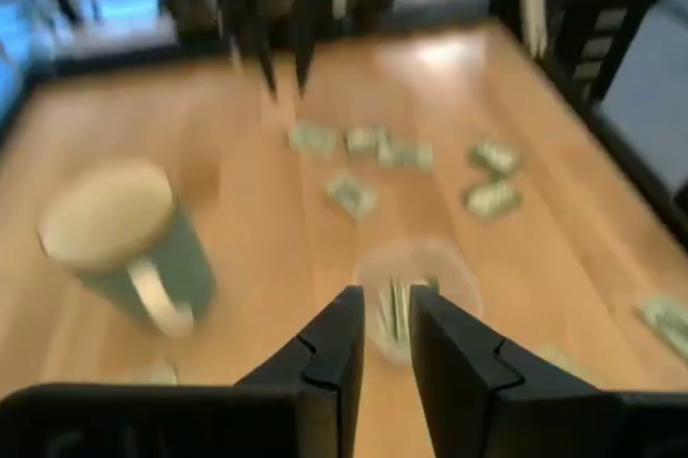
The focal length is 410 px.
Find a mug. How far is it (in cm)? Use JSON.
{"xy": [115, 228], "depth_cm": 27.8}
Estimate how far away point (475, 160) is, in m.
0.45
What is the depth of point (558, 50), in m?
0.69
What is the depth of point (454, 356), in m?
0.07
